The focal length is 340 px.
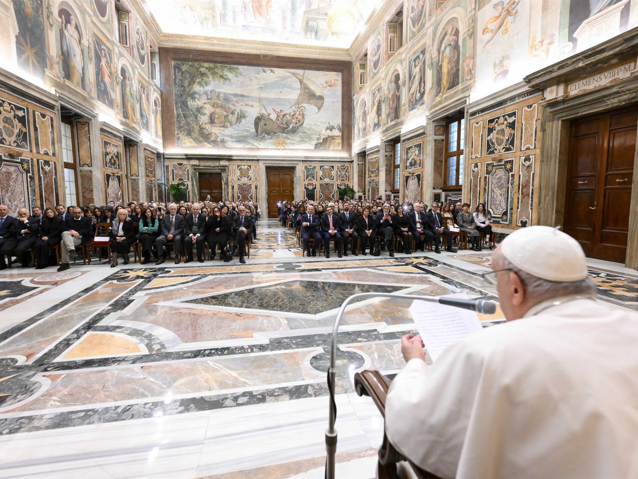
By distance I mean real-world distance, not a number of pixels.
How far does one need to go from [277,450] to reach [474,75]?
1120cm

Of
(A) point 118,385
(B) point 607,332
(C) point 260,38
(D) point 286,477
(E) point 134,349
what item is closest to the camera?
(B) point 607,332

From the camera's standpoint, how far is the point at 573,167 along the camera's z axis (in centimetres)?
752

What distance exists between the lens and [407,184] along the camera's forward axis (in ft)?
47.8

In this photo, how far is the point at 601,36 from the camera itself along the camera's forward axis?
6326mm

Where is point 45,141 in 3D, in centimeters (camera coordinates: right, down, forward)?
(-687, -246, 844)

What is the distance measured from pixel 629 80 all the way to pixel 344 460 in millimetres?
7744

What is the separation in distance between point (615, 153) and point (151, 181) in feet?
57.9

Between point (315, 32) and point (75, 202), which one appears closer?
point (75, 202)

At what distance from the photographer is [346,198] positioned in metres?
18.7

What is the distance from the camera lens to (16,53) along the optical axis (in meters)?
7.48

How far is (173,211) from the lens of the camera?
351 inches

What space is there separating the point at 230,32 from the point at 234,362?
861 inches

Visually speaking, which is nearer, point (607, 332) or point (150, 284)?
point (607, 332)

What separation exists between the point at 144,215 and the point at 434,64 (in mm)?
10882

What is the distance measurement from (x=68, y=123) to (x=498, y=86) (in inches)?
495

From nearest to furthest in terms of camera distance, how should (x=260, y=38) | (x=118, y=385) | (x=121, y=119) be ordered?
(x=118, y=385) → (x=121, y=119) → (x=260, y=38)

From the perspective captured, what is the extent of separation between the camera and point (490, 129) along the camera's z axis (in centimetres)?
943

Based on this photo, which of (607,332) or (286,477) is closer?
(607,332)

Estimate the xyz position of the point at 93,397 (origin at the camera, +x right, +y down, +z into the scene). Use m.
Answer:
(-1.63, 1.14, 2.42)

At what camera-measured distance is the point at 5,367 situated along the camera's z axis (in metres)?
2.83

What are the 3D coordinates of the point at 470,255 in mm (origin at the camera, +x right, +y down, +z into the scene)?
(3596, 389, 8105)

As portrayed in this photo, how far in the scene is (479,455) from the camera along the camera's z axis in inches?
30.8
